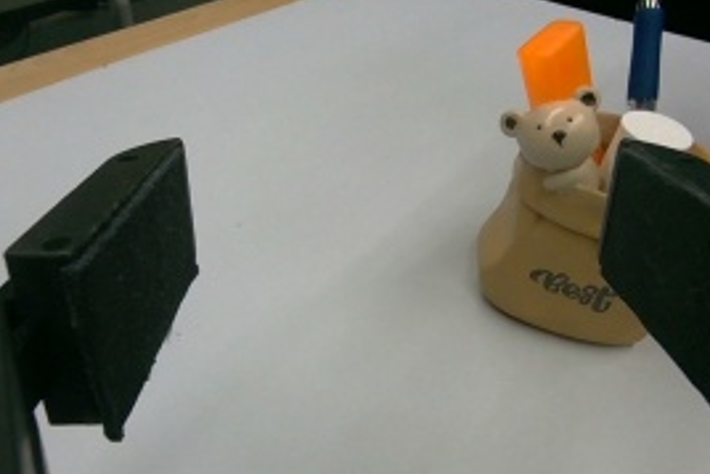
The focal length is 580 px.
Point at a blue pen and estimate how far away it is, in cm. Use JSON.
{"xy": [645, 35], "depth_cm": 24.0}
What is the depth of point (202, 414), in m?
0.213
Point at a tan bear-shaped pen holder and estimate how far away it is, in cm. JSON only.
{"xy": [557, 274], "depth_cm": 22.8}
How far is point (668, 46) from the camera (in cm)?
51.8
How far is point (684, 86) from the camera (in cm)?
45.4
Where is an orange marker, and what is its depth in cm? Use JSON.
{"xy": [555, 59], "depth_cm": 21.0}
